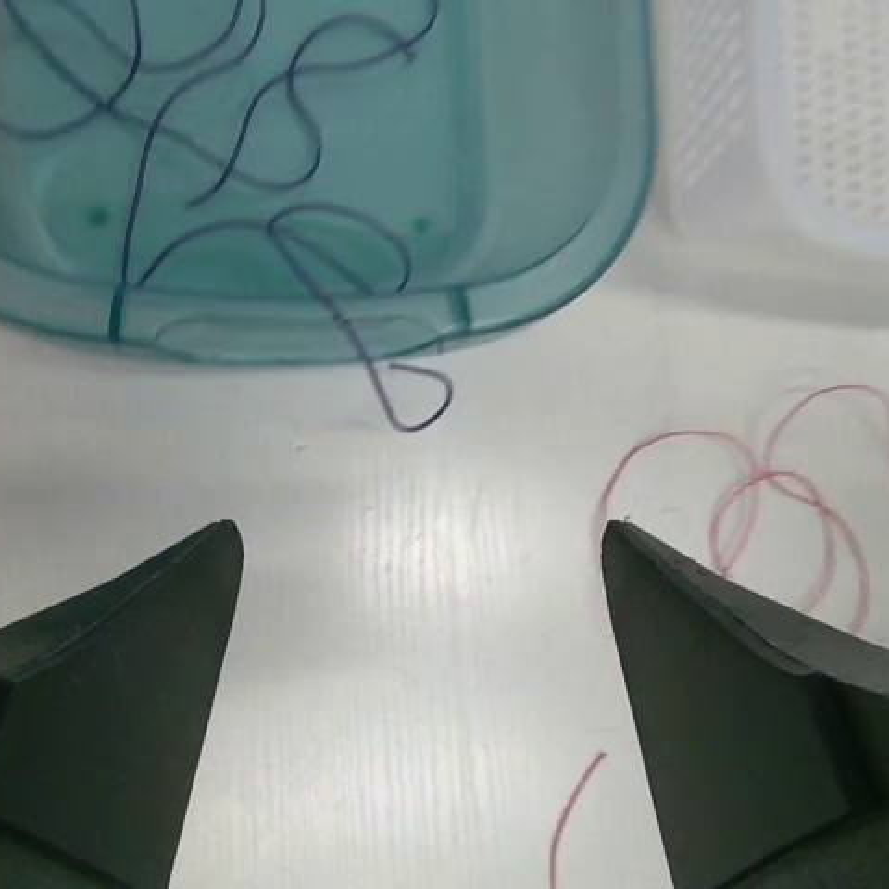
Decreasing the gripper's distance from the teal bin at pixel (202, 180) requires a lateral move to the left.
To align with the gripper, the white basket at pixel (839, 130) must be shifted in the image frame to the left.
